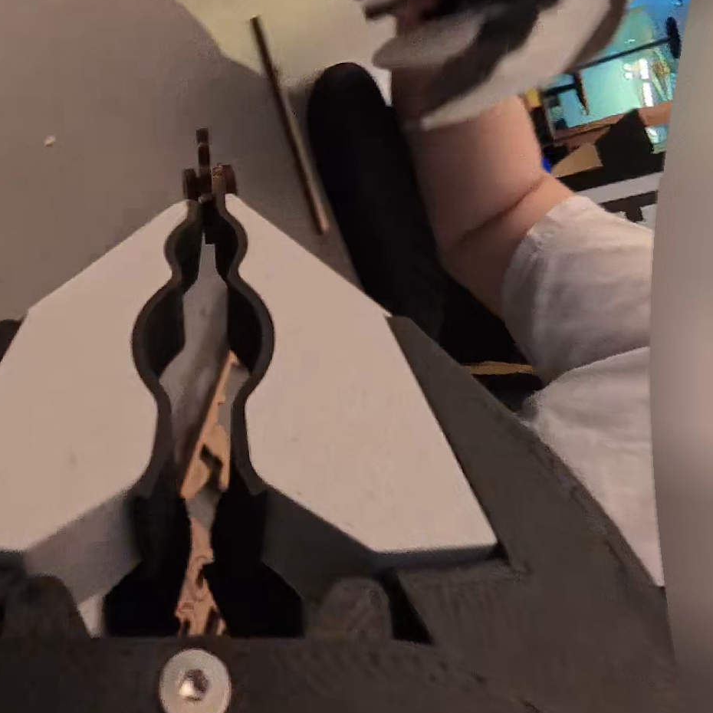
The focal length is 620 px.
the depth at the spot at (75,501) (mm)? ~67 mm
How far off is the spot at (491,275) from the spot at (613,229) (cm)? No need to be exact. ~8 cm
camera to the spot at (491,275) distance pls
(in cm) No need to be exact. ~48 cm
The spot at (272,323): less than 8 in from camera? yes
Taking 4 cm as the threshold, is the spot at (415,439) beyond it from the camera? yes
